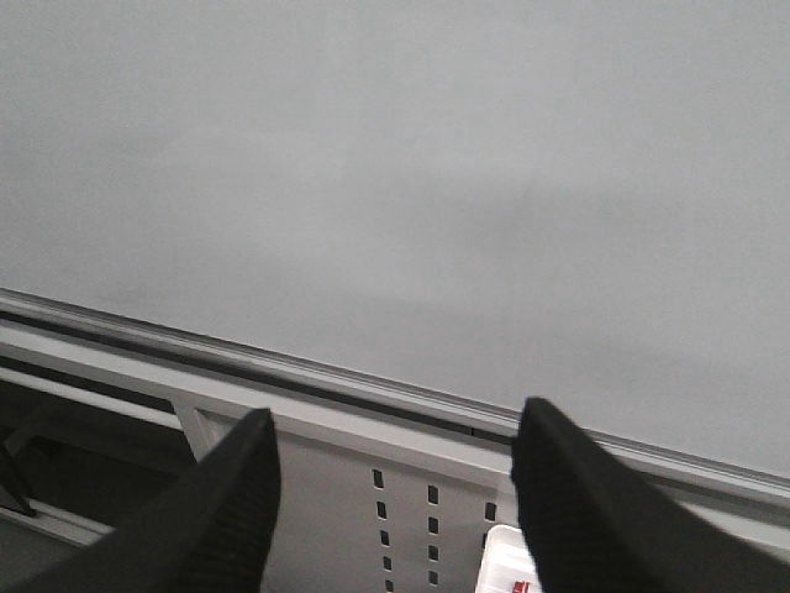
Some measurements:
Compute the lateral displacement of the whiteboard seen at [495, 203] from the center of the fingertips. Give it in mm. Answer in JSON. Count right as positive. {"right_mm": 40}
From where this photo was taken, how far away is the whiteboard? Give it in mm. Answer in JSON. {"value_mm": 245}
